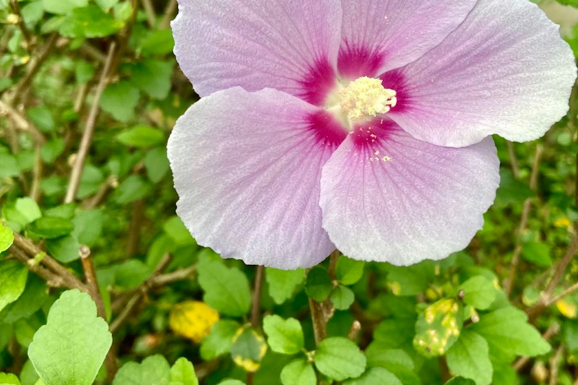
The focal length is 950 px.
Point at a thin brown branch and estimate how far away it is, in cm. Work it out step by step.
Location: (90, 127)
Edge pixels: (68, 202), (114, 41)
Size in the image = √((114 - 68)² + (202 - 41)²) = 167 px
Real size ≈ 6.1 cm
Distance = focal length × real size / size in the image = 950 × 6.1 / 167 = 34.7 cm
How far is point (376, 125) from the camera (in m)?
0.263
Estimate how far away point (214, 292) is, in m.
0.303
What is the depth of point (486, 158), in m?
0.243
